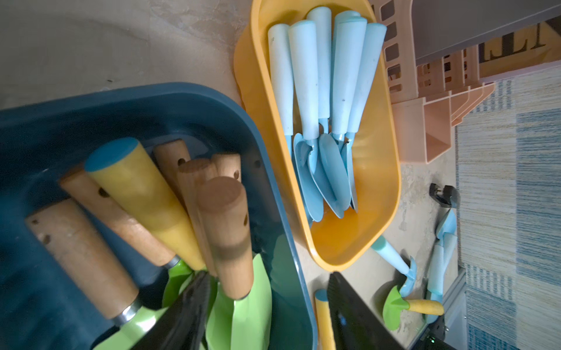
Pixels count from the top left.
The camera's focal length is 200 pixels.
Measured along the approach axis, the fingertips are short of the yellow tray at (337, 239) by 10.2 centimetres.
Measured along the approach axis, the fingertips are short of the handle at (59, 225) by 2.1 centimetres.
The gap from the gripper tips to the pale blue plastic toy shovel at (302, 29) is around 18.3 centimetres.
The tool-frame vertical offset from the gripper line to the handle at (59, 225) comes out to 1.4 centimetres up.
For alignment with the handle at (59, 225), the direction of travel is left.
The lateral move that lines the hand up with the yellow tray at (337, 239) is 7.4 centimetres to the right.
